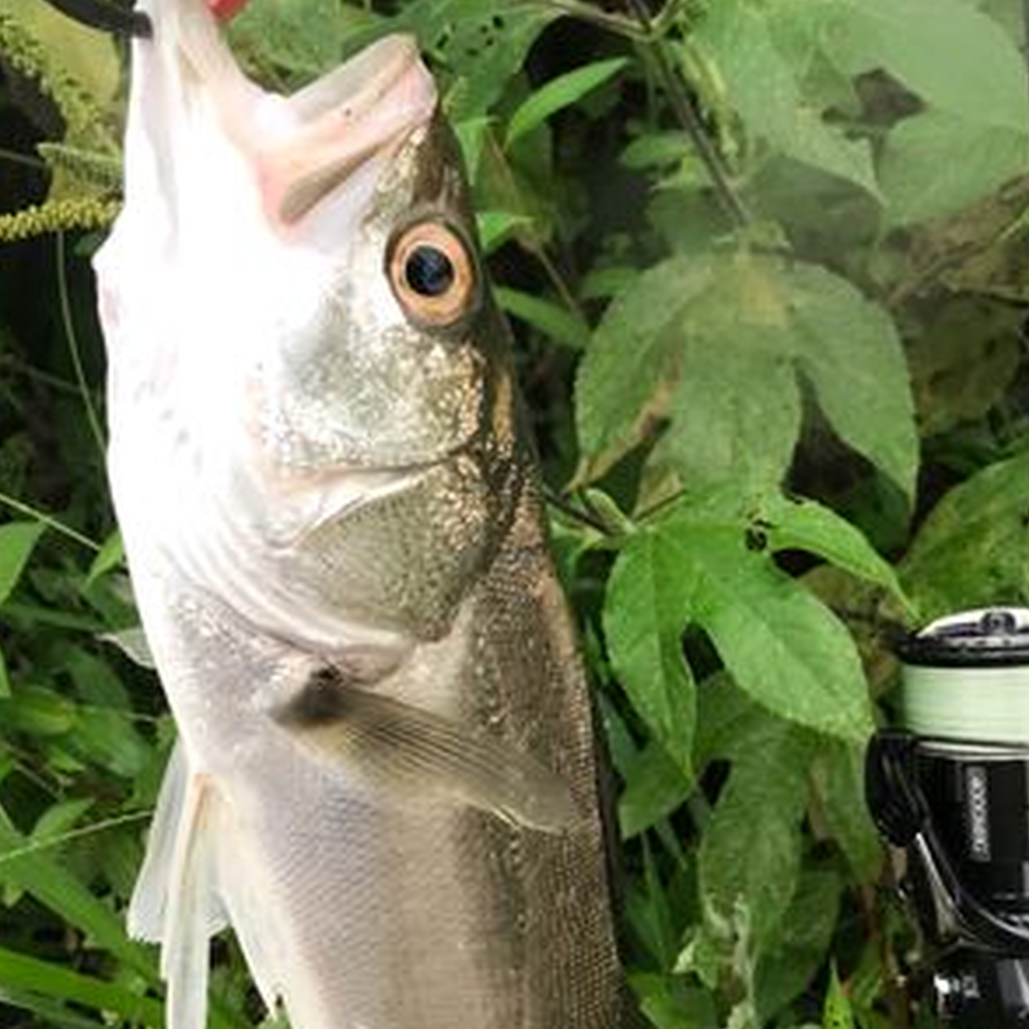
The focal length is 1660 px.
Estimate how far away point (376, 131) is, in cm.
31.4
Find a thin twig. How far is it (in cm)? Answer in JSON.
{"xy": [642, 12], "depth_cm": 46.2}
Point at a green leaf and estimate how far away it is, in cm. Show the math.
Location: (733, 617)
Opposite edges: (624, 551), (866, 733)
Apparent size = sqrt((866 - 624)**2 + (733 - 551)**2) = 303 px
Actual size ~ 7.5 cm
Depth = focal length * actual size / apparent size = 1660 * 7.5 / 303 = 41.1 cm
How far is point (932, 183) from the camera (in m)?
0.47
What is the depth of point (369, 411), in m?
0.33
